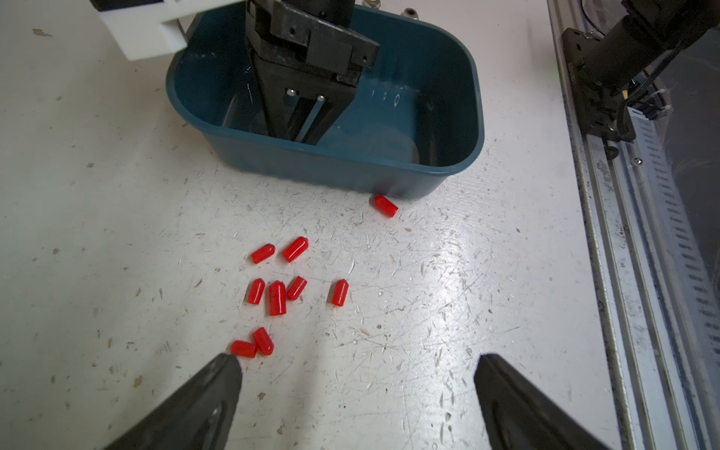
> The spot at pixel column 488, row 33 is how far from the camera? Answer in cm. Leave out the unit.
37.3
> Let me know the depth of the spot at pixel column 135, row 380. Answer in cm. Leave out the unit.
16.5
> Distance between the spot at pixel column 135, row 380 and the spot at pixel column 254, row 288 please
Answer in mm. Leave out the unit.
89
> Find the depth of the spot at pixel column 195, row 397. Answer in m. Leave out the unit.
0.071
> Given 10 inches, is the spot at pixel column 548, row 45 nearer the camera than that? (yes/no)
no
